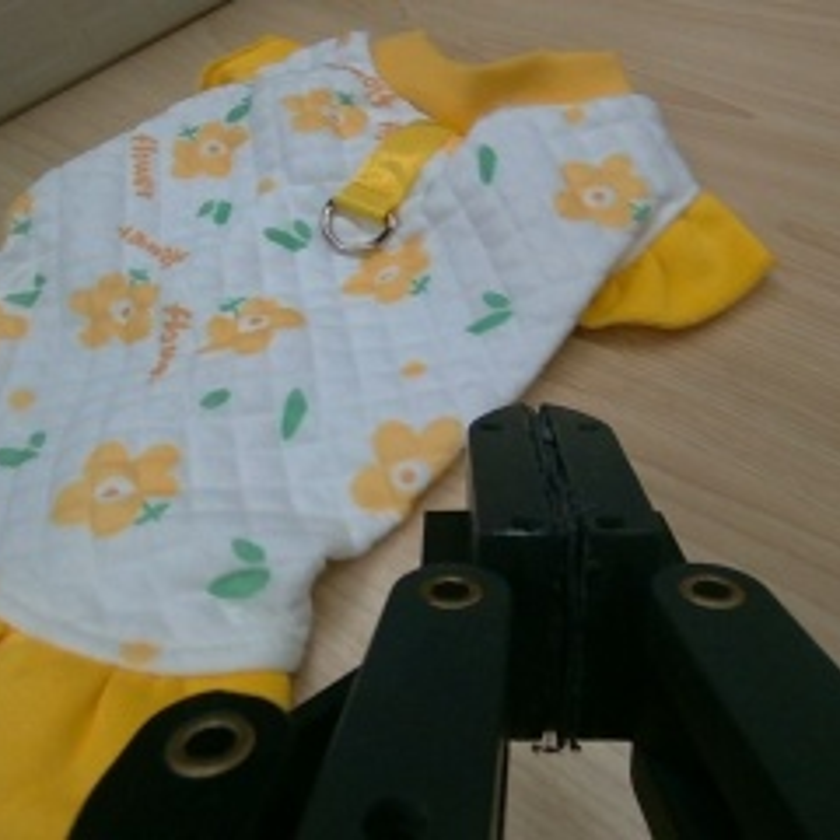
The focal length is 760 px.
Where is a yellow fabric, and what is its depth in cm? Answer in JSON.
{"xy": [708, 260], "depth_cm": 22.0}
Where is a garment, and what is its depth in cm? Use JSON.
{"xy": [141, 407], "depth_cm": 19.9}
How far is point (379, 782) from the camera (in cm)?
4.9
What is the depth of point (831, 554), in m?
0.170
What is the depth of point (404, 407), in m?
0.195
